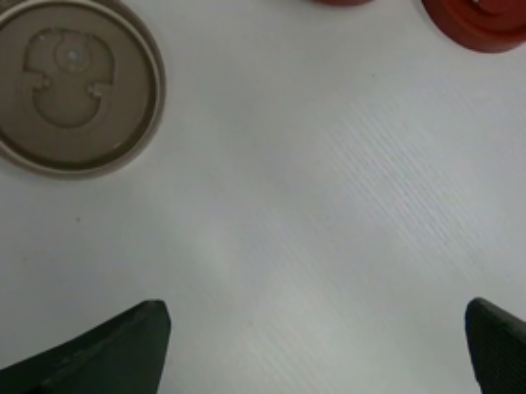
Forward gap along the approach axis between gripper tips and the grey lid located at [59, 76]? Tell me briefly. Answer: 198 millimetres forward.
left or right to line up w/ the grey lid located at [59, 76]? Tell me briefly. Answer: Should be left.
